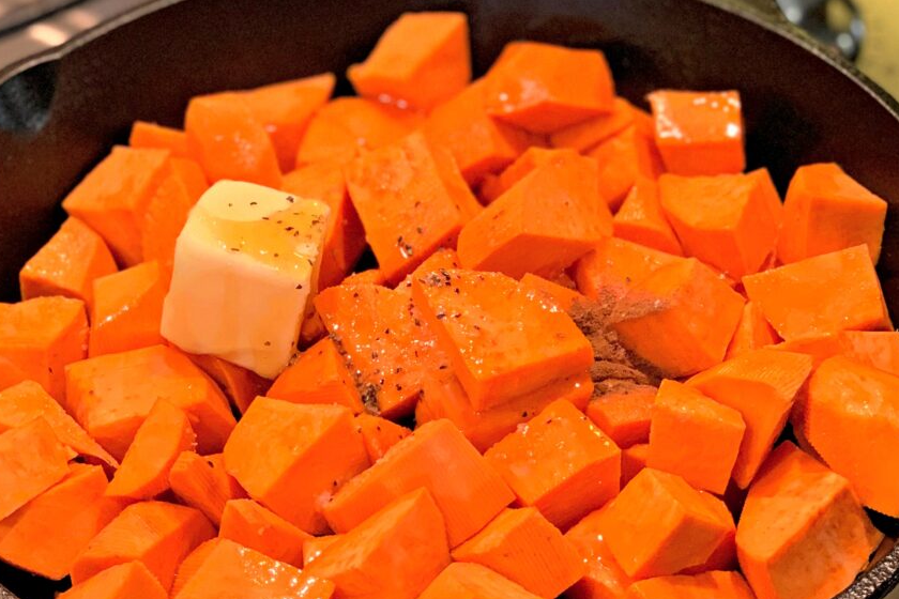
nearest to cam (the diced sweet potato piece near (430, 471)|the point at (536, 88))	the diced sweet potato piece near (430, 471)
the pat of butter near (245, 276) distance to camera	0.482 m
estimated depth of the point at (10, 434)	0.473 m
